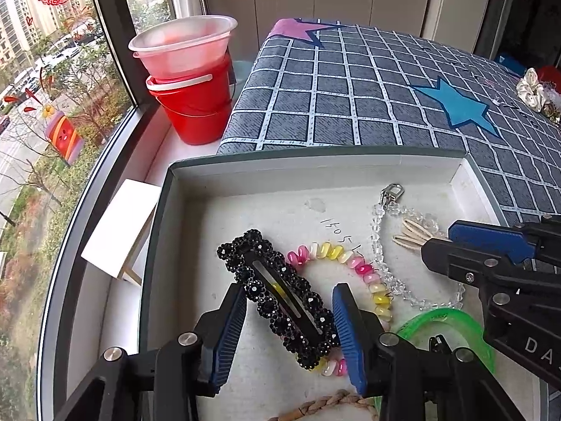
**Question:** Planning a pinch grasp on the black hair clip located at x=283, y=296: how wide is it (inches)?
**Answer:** Around 1.1 inches, I'd say.

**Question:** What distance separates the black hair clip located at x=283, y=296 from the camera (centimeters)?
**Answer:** About 11.5 centimeters from the camera.

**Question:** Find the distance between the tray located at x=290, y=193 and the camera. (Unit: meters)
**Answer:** I'd estimate 0.168 meters.

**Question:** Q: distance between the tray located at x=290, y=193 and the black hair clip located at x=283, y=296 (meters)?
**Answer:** That's roughly 0.075 meters.

